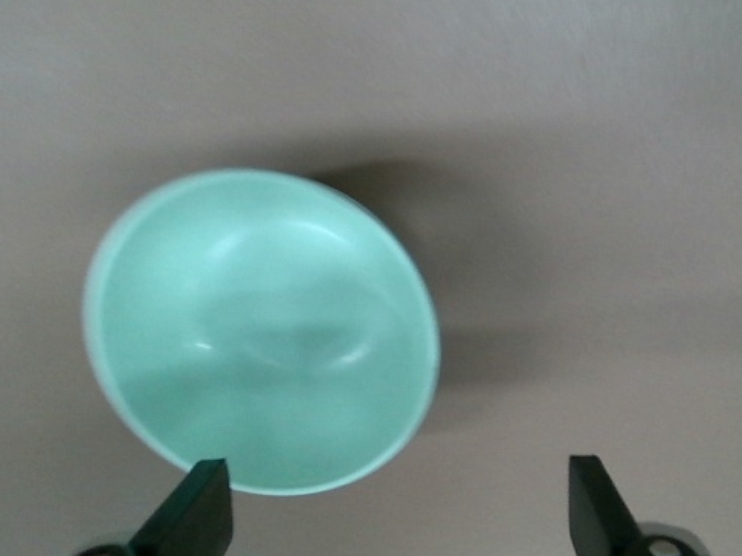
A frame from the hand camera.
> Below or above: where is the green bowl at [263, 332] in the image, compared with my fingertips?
Above.
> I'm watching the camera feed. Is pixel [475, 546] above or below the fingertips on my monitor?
Below.
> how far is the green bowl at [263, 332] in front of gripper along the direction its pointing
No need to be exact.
105 mm.
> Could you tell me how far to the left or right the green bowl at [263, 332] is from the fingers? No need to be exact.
67 mm left.
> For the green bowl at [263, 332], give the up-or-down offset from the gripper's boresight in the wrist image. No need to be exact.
13 mm up.
